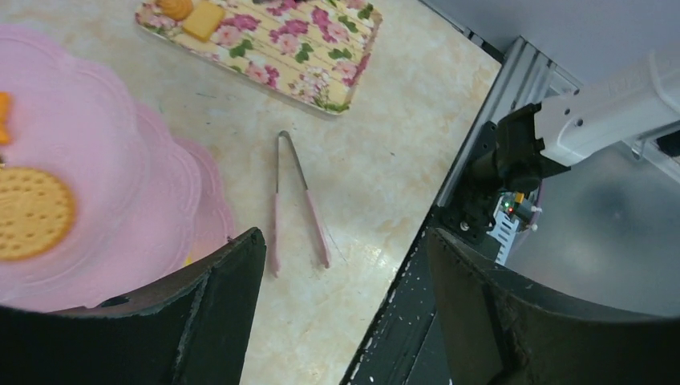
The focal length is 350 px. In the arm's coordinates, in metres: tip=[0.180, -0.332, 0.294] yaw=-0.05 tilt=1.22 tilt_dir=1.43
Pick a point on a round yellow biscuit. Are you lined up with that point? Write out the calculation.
Round yellow biscuit: pixel (36, 198)
Where the gripper would land if lowered straight down: (289, 286)
Error right in the image ≈ -0.149 m
Error up in the image ≈ 0.025 m
Image right, in the arm's axes = (cos(yaw), sin(yaw)) = (cos(-0.05), sin(-0.05)) = (0.999, -0.050)
Image up, in the arm's axes = (-sin(yaw), cos(yaw)) = (0.050, 0.999)
Move = error right × image right + error up × image up = -0.149 × (0.999, -0.050) + 0.025 × (0.050, 0.999) = (-0.148, 0.032) m
Target = tip + move = (0.180, -0.332) + (-0.148, 0.032) = (0.032, -0.300) m
Length of the move = √((-0.148)² + 0.032²) = 0.151 m
Lined up (within 0.02 m)? 0.151 ≥ 0.02, so no
